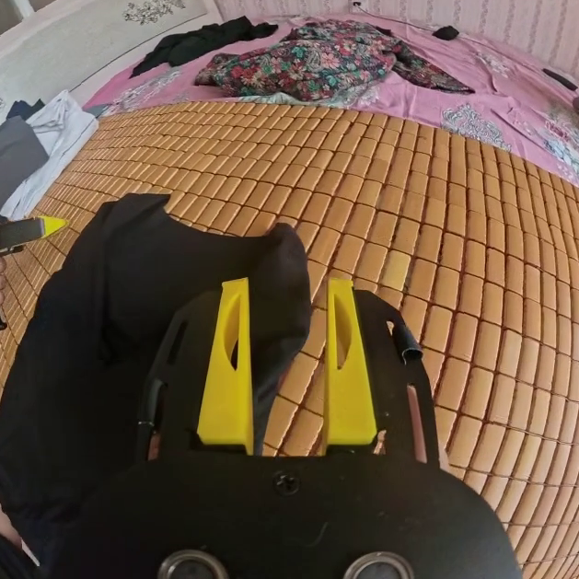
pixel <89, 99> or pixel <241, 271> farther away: pixel <89, 99>
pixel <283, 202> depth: 30.3 centimetres
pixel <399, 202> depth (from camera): 27.6 centimetres
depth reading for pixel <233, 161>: 35.5 centimetres
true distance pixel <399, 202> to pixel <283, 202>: 13.7 centimetres
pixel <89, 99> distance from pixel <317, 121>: 116.7 centimetres
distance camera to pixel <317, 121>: 37.2 centimetres
